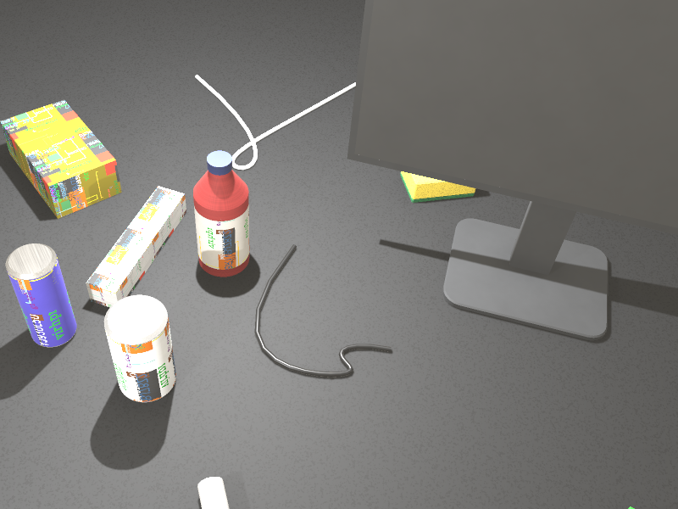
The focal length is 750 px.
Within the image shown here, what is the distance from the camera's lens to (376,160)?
95.3 centimetres

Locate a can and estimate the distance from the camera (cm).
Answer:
(141, 347), 78.0 cm

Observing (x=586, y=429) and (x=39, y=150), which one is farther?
(x=39, y=150)

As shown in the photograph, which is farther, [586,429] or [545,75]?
[586,429]

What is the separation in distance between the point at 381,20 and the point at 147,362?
44.8cm

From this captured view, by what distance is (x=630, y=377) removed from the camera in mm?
942

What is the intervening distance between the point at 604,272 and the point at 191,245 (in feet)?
1.889

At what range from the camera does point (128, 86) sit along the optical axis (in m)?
1.260

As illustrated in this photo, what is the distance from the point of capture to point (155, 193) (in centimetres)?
104.0

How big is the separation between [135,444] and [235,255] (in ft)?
0.890

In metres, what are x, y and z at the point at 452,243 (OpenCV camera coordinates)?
(0.162, -0.016, 1.063)

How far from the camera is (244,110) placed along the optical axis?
1.242 m

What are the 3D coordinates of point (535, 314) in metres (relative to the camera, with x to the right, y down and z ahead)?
(0.259, 0.079, 0.985)

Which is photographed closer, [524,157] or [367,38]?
[367,38]

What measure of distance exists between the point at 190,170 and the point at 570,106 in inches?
22.48

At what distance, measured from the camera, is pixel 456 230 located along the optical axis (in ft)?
3.543

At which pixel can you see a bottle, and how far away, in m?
(222, 218), 0.917 m

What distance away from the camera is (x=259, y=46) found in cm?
137.4

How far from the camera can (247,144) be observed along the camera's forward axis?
1.175m
